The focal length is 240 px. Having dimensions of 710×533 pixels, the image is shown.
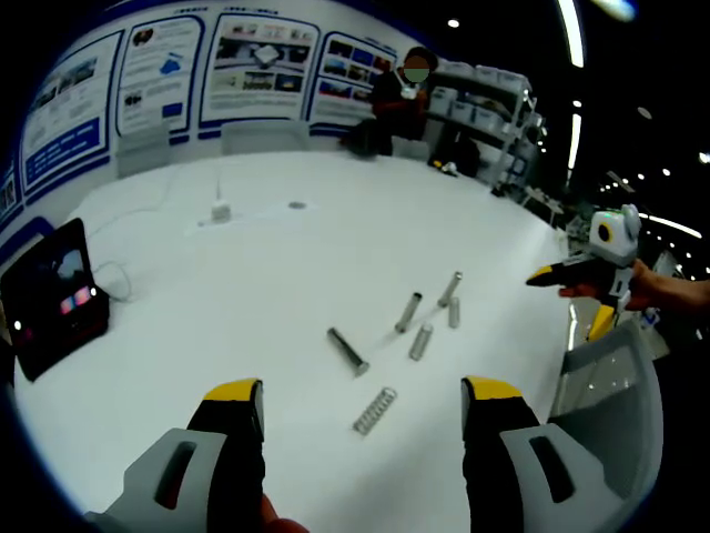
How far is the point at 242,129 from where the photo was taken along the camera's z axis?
75.6cm

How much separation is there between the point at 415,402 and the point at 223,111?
2.143 m

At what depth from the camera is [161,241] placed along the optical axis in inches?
11.72

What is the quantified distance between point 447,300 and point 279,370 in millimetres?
243

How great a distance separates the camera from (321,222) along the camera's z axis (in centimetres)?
44.6

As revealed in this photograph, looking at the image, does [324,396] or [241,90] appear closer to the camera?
[324,396]

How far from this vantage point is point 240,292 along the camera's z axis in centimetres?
26.6

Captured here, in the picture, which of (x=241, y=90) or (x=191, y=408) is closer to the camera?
(x=191, y=408)

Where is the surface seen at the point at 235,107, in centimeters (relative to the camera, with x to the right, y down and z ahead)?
(-100.1, -134.3, 137.6)

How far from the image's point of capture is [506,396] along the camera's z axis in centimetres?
7.7

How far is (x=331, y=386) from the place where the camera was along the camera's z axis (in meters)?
0.203

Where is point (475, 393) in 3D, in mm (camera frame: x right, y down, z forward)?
(53, 55, 86)

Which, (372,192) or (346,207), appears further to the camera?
(372,192)

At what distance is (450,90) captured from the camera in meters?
2.152

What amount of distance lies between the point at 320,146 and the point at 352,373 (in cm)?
239.4

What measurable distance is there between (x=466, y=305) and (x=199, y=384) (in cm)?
36.8

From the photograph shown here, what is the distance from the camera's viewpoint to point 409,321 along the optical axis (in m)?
0.265

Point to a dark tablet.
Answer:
(50, 295)
